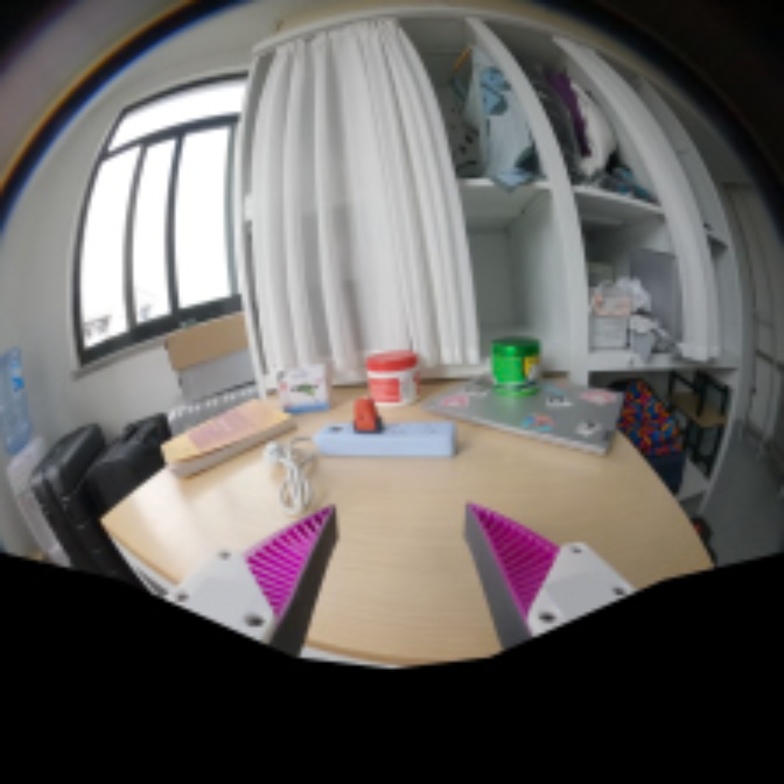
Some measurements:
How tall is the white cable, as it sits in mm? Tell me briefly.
It's 31 millimeters tall.
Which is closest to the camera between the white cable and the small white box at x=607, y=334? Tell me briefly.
I'd say the white cable.
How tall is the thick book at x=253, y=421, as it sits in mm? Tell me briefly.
I'd say 33 millimeters.
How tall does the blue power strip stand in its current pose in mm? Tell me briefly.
It's 32 millimeters tall.
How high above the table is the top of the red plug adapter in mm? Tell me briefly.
It reaches 74 millimeters.
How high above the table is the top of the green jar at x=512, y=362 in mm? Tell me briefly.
It reaches 102 millimeters.
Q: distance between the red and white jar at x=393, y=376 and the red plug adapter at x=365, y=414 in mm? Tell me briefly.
Just about 169 millimeters.
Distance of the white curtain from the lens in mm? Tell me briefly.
Approximately 604 millimeters.
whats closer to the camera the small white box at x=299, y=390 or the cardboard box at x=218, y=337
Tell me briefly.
The small white box is in front.
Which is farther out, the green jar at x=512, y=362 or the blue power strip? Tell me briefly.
I think the green jar.
